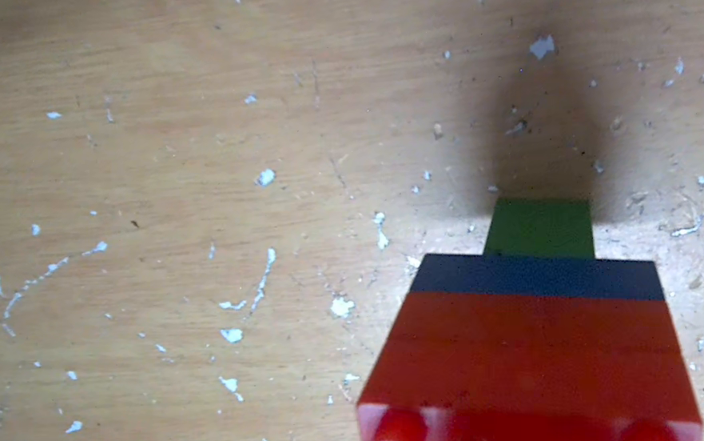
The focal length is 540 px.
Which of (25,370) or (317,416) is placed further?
(25,370)

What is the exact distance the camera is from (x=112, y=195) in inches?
8.92

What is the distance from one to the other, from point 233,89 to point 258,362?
10.4 cm

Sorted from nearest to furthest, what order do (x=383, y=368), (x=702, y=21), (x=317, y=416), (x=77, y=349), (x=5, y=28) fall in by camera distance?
(x=383, y=368), (x=702, y=21), (x=5, y=28), (x=317, y=416), (x=77, y=349)

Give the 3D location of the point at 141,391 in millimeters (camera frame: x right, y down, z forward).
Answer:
(-86, 71, 266)

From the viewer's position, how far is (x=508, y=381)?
0.10 m

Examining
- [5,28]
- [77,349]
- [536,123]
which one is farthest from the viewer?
[77,349]

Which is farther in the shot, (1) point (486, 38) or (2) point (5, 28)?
(2) point (5, 28)

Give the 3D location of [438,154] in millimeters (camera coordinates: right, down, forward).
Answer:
(29, -20, 175)

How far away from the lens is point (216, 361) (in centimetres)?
24.5

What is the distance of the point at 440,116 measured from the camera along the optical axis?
0.559 feet

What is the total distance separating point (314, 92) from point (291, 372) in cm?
11.1

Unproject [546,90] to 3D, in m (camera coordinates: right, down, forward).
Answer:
(0.059, -0.037, 0.156)

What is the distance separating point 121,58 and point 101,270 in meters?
0.08

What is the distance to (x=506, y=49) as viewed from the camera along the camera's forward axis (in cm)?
15.6

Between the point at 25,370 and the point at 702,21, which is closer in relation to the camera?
the point at 702,21

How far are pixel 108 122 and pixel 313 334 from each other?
3.84 inches

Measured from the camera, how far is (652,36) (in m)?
0.14

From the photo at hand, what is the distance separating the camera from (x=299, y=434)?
24.9 centimetres

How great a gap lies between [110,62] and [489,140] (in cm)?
12.4

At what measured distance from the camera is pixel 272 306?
0.22 meters

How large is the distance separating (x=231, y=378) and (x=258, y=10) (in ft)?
0.46

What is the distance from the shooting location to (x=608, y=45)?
0.14 m
